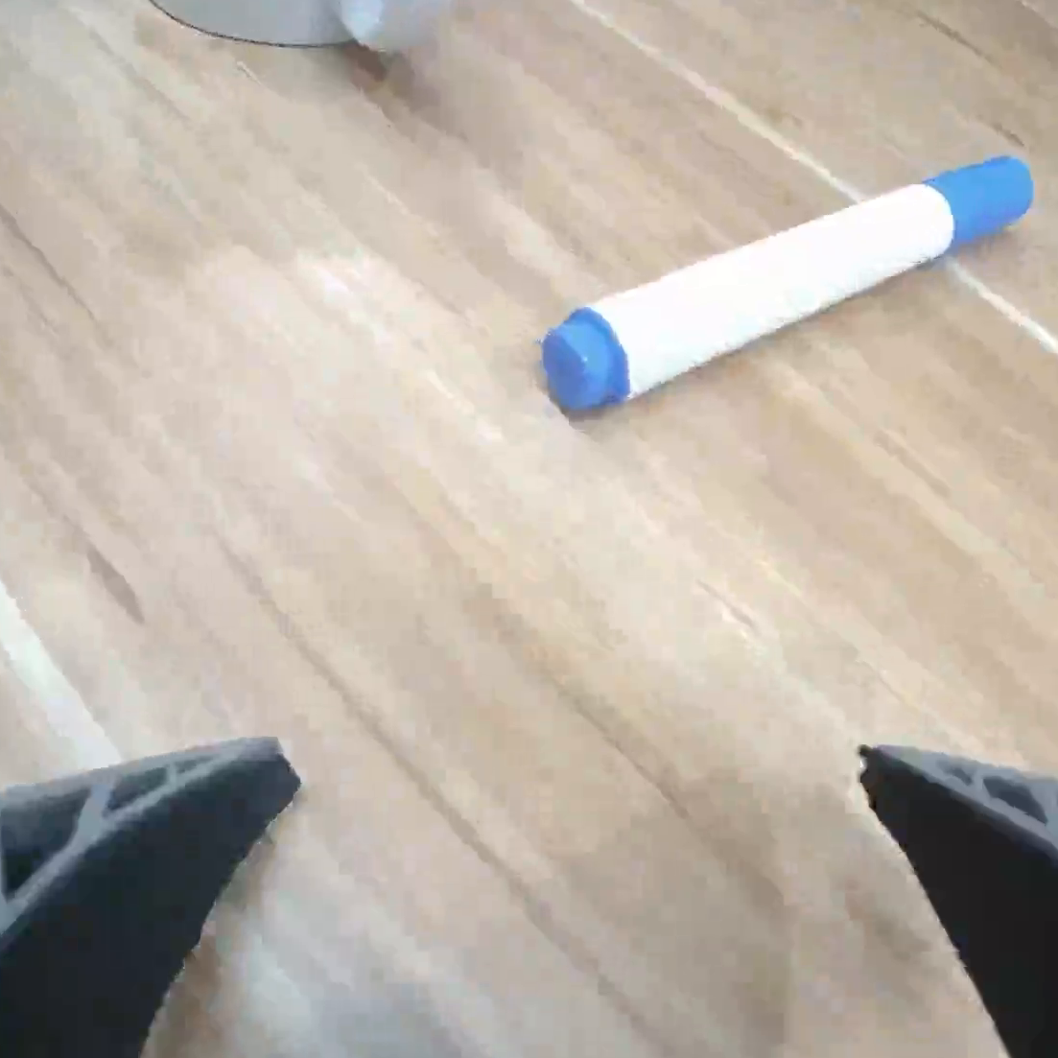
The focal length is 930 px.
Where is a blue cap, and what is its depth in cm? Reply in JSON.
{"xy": [579, 353], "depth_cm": 15.6}
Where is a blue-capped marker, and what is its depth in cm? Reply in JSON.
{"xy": [682, 319], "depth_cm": 16.4}
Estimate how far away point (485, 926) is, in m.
0.117
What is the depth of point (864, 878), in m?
0.129
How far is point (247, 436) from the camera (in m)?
0.151
